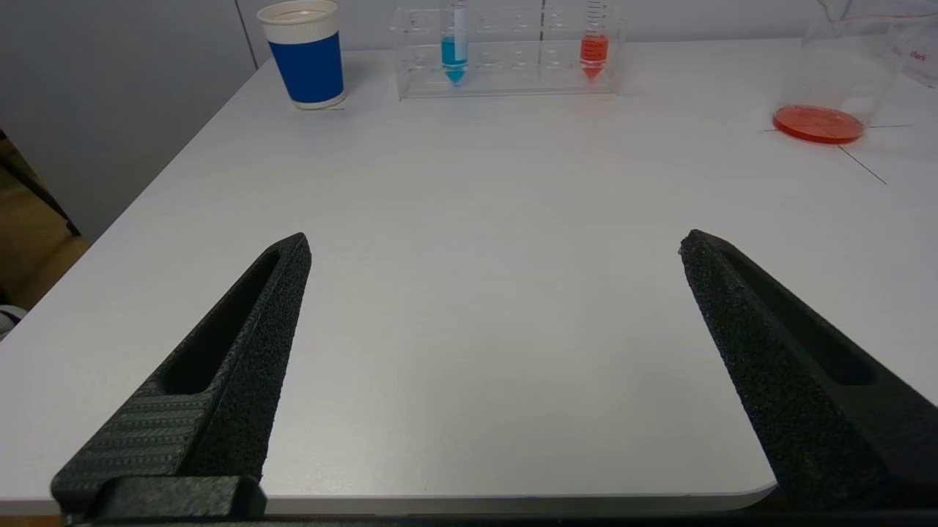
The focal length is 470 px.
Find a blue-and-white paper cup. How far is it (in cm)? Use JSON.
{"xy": [308, 81], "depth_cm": 47.9}
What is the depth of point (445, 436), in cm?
22.5
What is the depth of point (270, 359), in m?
0.09
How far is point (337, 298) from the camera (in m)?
0.29
